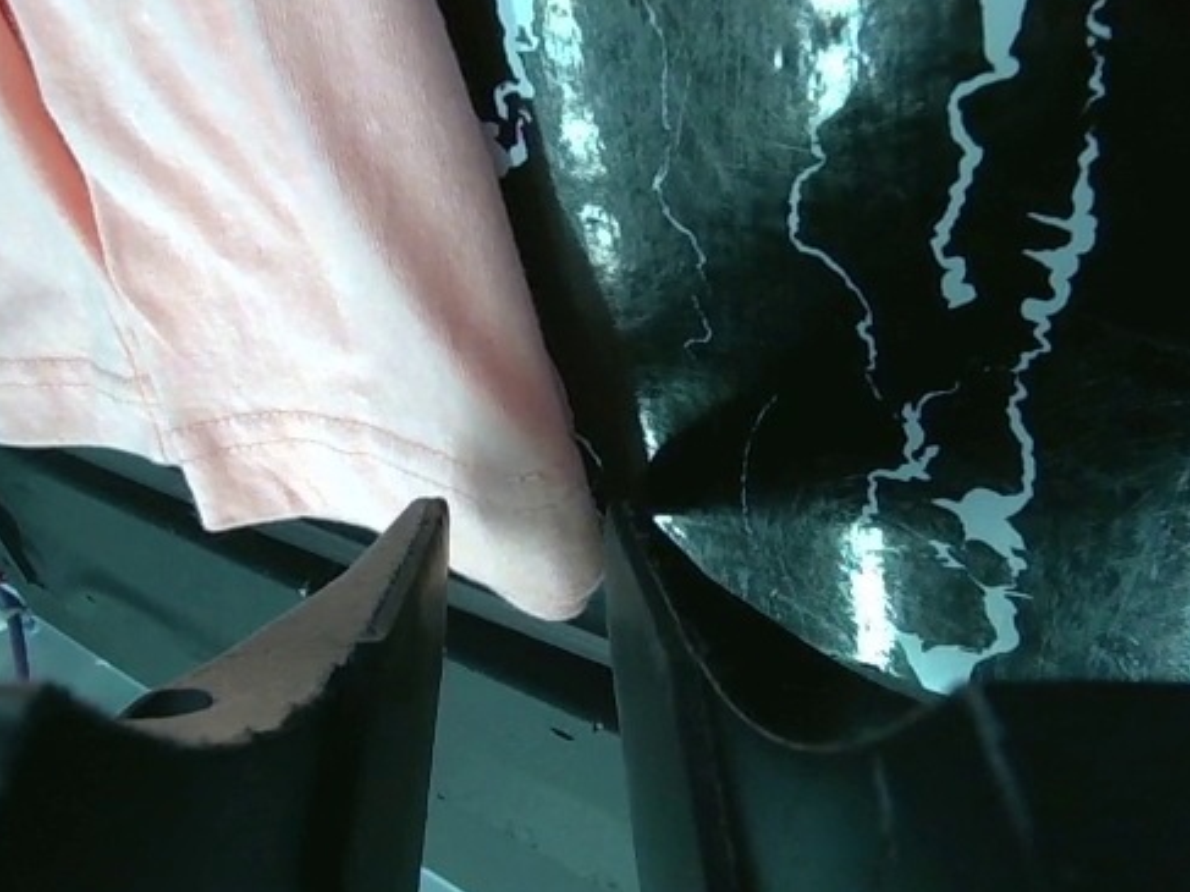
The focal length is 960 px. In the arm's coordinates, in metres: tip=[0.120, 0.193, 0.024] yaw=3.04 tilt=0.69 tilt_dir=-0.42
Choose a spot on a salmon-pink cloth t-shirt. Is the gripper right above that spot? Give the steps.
Salmon-pink cloth t-shirt: at (125, 57)
Going straight down, the gripper lands at: (535, 512)
Error right in the image ≈ -0.088 m
Error up in the image ≈ 0.053 m
Image right, in the arm's axes = (cos(yaw), sin(yaw)) = (cos(3.04), sin(3.04)) = (-0.995, 0.101)
Image up, in the arm's axes = (-sin(yaw), cos(yaw)) = (-0.101, -0.995)
Move = error right × image right + error up × image up = -0.088 × (-0.995, 0.101) + 0.053 × (-0.101, -0.995) = (0.082, -0.062) m
Target = tip + move = (0.120, 0.193) + (0.082, -0.062) = (0.202, 0.131) m
Length of the move = √(0.082² + (-0.062)²) = 0.103 m
Lined up (within 0.02 m)? 0.103 ≥ 0.02, so no
